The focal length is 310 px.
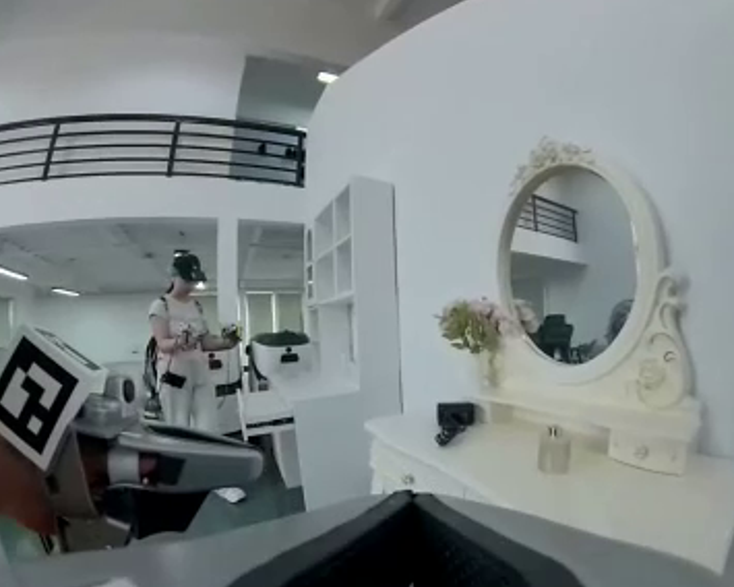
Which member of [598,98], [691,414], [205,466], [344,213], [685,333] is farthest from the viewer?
[344,213]

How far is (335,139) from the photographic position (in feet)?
8.676

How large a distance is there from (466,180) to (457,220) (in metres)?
0.156

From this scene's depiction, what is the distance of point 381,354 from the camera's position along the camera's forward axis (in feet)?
5.281

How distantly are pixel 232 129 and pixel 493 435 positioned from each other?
13.440ft

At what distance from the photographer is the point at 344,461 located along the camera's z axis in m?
1.469

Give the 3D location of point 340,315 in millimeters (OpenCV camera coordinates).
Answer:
(-171, 134, 1988)

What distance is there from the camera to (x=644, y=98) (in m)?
0.540

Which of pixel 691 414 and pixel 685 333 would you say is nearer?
pixel 691 414

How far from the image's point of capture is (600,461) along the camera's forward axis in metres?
0.495

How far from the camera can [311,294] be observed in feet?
7.677

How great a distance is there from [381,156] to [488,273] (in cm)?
114.2

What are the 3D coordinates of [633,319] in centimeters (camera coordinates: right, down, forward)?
(60.4, 4.0, 56.2)

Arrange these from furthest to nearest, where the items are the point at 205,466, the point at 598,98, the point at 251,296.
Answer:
the point at 251,296 > the point at 598,98 > the point at 205,466

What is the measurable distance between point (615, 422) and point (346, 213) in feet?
5.067

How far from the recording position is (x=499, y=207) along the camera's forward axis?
1.008m

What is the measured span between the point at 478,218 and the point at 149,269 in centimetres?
449.6

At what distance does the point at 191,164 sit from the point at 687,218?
406.5 centimetres

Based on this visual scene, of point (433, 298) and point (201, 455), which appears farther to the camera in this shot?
point (433, 298)

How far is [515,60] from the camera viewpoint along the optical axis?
90.9 cm

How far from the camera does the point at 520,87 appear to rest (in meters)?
0.898

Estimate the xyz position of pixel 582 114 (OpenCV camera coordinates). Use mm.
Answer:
(563, -518, 698)

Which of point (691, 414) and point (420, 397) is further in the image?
point (420, 397)
